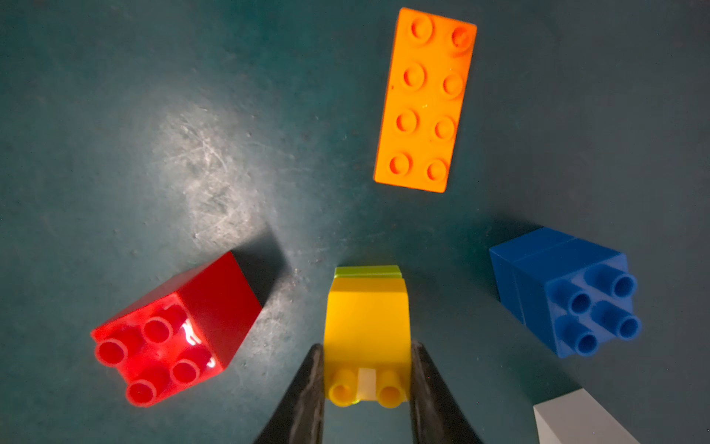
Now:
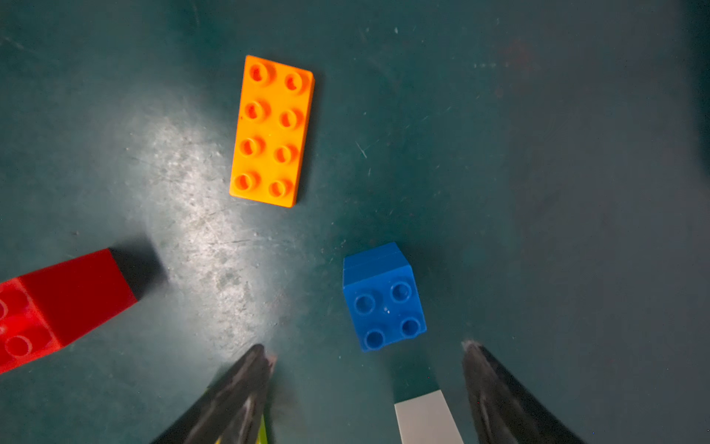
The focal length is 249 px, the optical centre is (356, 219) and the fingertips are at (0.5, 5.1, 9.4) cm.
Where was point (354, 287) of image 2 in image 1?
[562, 282]
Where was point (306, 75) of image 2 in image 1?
[470, 30]
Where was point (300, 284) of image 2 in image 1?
[438, 280]
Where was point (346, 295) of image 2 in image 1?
[544, 292]
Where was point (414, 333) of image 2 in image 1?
[632, 334]
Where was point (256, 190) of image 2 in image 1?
[409, 175]
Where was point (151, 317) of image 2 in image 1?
[282, 327]
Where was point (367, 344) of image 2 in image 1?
[577, 349]
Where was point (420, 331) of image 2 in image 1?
[638, 332]
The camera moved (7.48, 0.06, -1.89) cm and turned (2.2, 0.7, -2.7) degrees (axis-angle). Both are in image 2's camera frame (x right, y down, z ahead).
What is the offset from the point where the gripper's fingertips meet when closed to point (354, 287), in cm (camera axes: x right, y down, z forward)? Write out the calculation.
Match in image 1: (562, 282)
Lens distortion: small
Without the rotation = (562, 282) rotated by (-2.2, -0.7, 2.7) degrees = (556, 301)
Disparity in x = 556 - 354 = 202 px
Pixels from centre = 556 - 356 = 200 px
Depth = (focal length · move right - pixels from centre · move ahead) / disparity = (249 · 7.48 - 200 · (-1.89)) / 202 = (1862.52 - (-378)) / 202 = 2240.52 / 202 = 11.1 cm
Right of the camera ≈ -0.1 cm
Down from the camera ≈ 2.8 cm
Offset = (right, down, depth) - fingertips = (-0.1, 2.8, 11.1) - (0.5, 5.1, 9.4) = (-0.6, -2.3, 1.7) cm
Between the fingers? no
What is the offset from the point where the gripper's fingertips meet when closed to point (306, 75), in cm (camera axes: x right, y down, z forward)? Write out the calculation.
Match in image 1: (470, 30)
Lens distortion: small
Without the rotation = (470, 30) rotated by (-2.2, -0.7, 2.7) degrees = (472, 51)
Disparity in x = 472 - 306 = 166 px
Pixels from centre = 472 - 356 = 116 px
Depth = (focal length · move right - pixels from centre · move ahead) / disparity = (249 · 7.48 - 116 · (-1.89)) / 166 = (1862.52 - (-219.24)) / 166 = 2081.76 / 166 = 12.5 cm
Right of the camera ≈ -2.5 cm
Down from the camera ≈ -6.7 cm
Offset = (right, down, depth) - fingertips = (-2.5, -6.7, 12.5) - (0.5, 5.1, 9.4) = (-3.0, -11.8, 3.1) cm
Between the fingers? no
